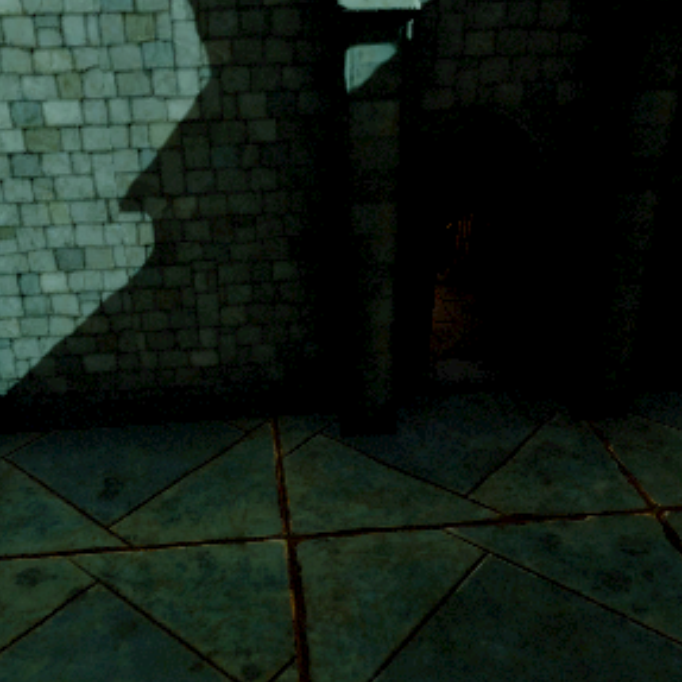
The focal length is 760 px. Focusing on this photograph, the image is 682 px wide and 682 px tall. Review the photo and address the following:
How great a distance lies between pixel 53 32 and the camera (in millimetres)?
8409

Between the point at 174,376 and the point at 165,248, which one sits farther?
the point at 174,376

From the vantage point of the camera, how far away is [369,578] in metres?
8.00

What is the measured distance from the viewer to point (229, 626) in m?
7.39

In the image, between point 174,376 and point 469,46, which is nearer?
point 469,46

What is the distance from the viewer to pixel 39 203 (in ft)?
30.0

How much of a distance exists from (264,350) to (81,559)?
370 cm

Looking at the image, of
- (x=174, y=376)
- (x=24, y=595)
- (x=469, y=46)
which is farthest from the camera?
(x=174, y=376)

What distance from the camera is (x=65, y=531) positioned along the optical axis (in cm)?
848

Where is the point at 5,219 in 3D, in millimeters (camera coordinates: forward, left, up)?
(9163, 4151, 1485)

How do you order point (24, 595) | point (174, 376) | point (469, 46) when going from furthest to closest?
1. point (174, 376)
2. point (469, 46)
3. point (24, 595)

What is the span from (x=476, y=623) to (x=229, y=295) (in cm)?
506

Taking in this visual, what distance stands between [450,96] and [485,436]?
4356 mm

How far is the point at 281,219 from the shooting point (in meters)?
9.69

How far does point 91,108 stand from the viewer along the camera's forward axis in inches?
346

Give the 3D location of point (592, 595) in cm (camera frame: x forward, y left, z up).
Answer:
(790, -255, -262)

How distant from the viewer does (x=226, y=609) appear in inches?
298

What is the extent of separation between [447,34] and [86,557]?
7239mm

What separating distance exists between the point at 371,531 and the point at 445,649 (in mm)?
1717

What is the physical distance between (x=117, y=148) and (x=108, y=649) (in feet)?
18.5

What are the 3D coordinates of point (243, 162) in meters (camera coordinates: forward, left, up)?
(9.32, 1.22, 2.17)

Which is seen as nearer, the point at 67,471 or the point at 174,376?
the point at 67,471

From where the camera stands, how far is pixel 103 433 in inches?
399
